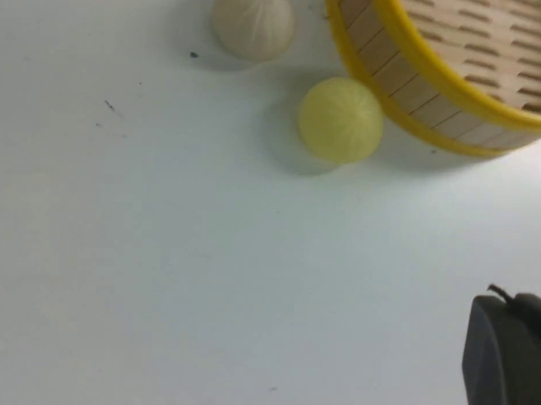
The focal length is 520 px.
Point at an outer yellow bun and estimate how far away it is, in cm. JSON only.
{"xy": [341, 114], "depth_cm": 30.6}
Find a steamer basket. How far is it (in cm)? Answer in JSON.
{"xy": [490, 65], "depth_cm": 37.0}
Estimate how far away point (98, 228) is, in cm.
27.4
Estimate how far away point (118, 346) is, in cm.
26.4
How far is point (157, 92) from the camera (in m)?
0.305
